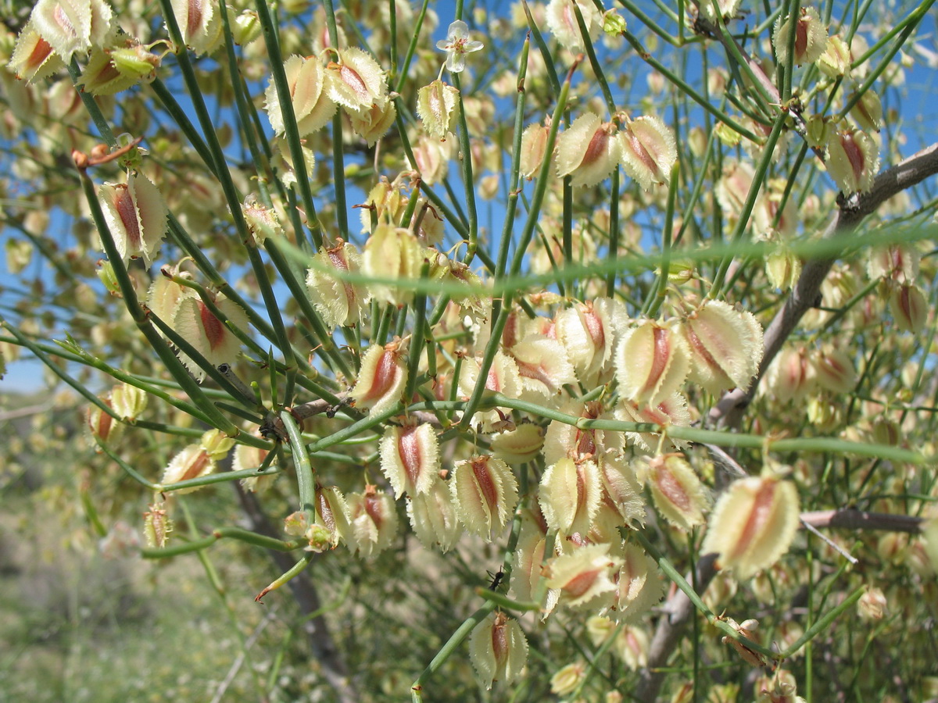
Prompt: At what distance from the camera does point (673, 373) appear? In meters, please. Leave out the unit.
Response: 0.146

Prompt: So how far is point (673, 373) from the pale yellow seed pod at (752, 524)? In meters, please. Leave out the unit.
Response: 0.034

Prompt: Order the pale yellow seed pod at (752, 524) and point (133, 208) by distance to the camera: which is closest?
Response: pale yellow seed pod at (752, 524)

